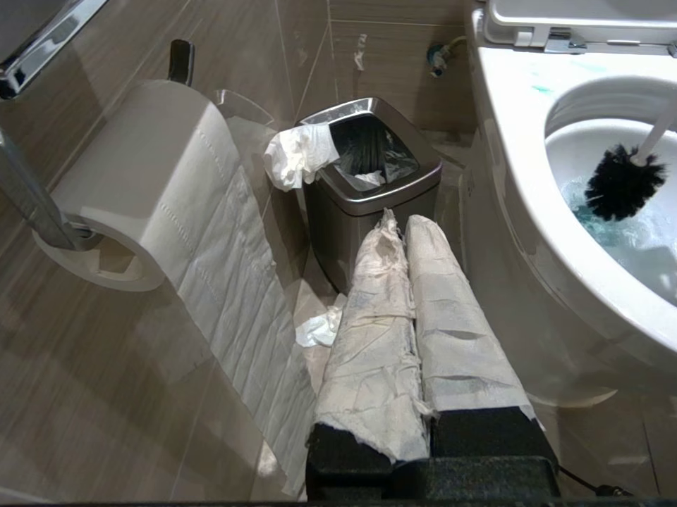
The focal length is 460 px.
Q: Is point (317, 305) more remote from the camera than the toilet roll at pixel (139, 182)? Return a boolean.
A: true
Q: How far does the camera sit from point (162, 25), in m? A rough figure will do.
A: 0.37
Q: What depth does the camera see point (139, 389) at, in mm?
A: 388
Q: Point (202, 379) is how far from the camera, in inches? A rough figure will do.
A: 20
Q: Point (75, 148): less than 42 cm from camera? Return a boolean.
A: true
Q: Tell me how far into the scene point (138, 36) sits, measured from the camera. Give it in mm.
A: 338
